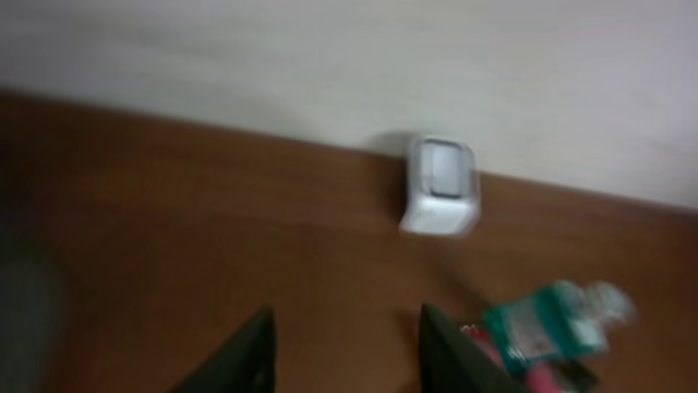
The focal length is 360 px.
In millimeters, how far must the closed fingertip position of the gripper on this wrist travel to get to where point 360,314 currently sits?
355

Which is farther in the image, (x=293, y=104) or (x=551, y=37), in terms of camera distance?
(x=293, y=104)

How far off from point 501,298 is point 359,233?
21.9 cm

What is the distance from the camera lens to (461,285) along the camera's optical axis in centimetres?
49.1

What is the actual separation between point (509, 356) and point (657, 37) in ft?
1.360

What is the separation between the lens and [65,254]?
1.274ft

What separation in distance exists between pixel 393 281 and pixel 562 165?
38.3 centimetres

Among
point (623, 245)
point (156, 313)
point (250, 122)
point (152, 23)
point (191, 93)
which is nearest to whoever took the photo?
point (156, 313)

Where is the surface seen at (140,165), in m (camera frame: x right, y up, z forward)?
(-0.281, 0.042, 0.471)

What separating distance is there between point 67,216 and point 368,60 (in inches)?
16.02

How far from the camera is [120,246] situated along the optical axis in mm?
408

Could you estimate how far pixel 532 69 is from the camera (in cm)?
45.4

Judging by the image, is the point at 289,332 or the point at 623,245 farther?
the point at 623,245

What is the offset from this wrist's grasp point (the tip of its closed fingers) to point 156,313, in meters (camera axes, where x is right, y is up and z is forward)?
(-0.208, -0.092, 0.284)

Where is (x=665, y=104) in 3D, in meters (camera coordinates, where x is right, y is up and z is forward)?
(0.447, 0.131, 0.496)

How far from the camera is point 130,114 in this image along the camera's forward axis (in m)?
0.513

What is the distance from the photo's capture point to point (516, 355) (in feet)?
1.351

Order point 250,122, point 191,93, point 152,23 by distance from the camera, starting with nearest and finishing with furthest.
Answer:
point 152,23 < point 191,93 < point 250,122

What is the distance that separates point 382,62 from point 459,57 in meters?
0.097

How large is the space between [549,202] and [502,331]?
304 mm

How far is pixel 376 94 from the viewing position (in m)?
0.493

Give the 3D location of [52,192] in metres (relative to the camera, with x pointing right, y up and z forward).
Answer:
(-0.358, 0.005, 0.423)

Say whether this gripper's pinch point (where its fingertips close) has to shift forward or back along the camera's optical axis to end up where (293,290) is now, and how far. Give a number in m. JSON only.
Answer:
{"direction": "forward", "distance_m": 0.334}

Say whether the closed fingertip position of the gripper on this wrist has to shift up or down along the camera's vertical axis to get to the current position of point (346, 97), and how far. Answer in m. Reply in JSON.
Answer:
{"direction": "up", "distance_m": 0.174}

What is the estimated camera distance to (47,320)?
0.352m

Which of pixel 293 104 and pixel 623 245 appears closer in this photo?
pixel 293 104

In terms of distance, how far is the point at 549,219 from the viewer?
0.602 metres
